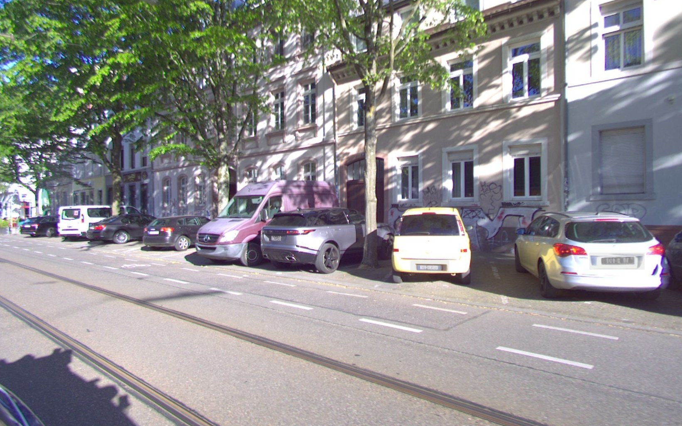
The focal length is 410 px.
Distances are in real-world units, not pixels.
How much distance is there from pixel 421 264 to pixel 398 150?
825 cm

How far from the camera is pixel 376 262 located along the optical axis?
11121 millimetres

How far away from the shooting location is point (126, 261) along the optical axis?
46.9ft

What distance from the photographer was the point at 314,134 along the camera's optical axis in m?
19.1

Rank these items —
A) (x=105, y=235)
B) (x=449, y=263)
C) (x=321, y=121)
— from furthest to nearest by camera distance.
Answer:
(x=105, y=235) > (x=321, y=121) > (x=449, y=263)

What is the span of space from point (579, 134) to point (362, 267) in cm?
737

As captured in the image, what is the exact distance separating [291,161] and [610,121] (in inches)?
521

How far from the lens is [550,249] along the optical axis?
7000 mm

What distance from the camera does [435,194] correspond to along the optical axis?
14989 mm

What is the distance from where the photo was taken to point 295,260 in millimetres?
10637

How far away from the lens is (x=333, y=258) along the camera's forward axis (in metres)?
10.8

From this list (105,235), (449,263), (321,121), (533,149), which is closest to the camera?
(449,263)

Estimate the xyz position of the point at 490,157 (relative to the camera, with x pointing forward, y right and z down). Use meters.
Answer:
(13.62, 4.94, -1.79)

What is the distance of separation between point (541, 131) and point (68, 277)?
1343 centimetres

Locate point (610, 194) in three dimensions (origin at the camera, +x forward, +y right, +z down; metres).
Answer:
(11.38, 7.47, -0.51)

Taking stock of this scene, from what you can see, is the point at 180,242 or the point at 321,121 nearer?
the point at 180,242

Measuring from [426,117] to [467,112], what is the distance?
5.03 feet

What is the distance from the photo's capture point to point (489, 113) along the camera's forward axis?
44.7 ft

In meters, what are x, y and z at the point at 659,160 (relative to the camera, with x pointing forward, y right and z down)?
(10.67, 8.32, -1.33)

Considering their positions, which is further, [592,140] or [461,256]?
[592,140]

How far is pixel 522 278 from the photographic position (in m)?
8.80

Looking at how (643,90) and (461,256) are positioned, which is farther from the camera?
(643,90)

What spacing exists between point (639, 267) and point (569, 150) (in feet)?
21.9
